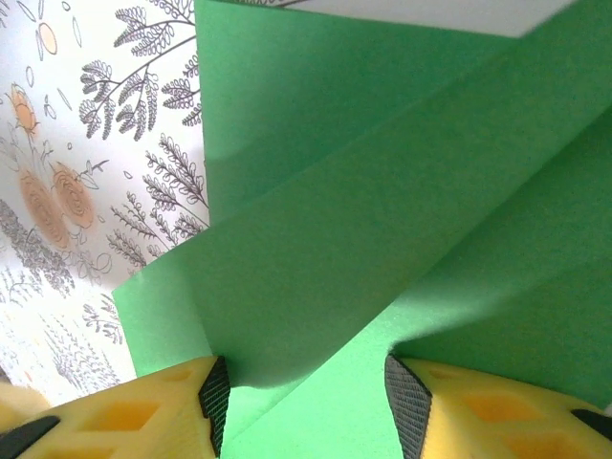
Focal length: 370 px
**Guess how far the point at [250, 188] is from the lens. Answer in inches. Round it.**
4

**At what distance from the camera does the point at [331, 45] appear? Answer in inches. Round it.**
3

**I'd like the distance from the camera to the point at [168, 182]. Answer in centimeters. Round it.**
11

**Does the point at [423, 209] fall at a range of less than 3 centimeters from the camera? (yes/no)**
No

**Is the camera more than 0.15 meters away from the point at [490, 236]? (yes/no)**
No

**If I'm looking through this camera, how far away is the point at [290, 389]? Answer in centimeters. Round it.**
11

